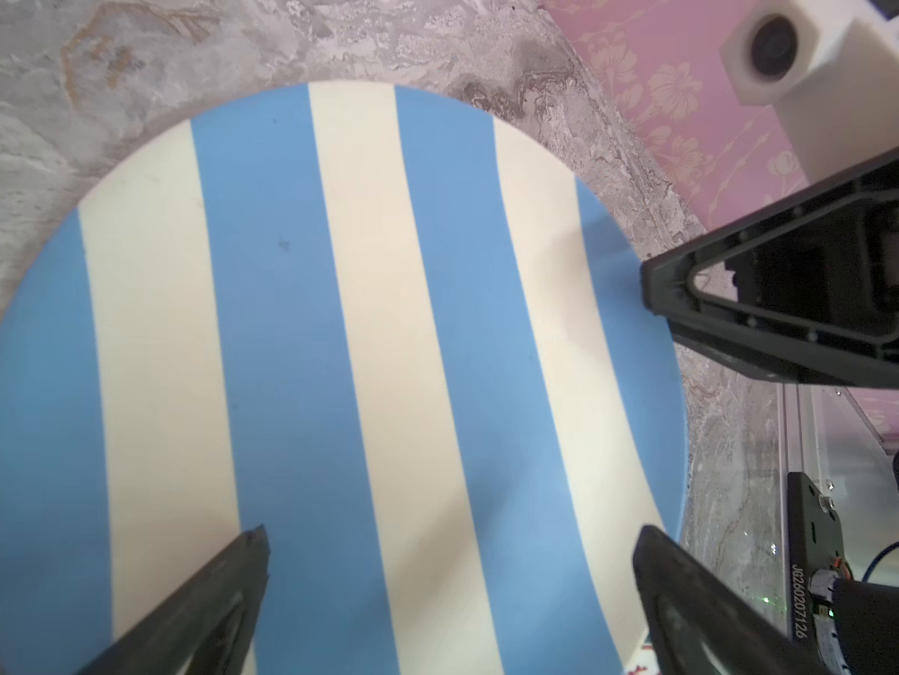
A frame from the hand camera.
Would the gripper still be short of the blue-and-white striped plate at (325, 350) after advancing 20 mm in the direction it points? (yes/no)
Yes

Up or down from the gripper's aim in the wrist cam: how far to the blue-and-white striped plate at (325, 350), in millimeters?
33 mm up

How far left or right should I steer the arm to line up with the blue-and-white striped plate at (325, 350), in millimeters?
36 mm left

